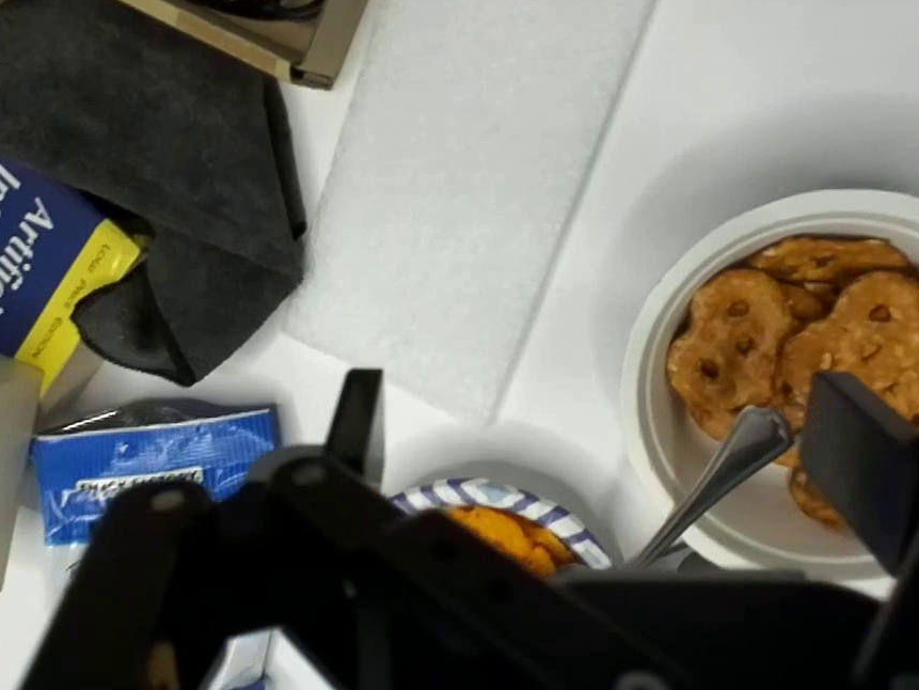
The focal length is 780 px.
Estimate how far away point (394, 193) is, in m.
0.370
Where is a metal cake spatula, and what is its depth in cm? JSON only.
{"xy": [719, 476], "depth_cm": 28.9}
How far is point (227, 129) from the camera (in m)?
0.357
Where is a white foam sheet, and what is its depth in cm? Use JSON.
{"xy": [491, 135], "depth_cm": 35.5}
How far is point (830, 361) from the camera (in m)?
0.306
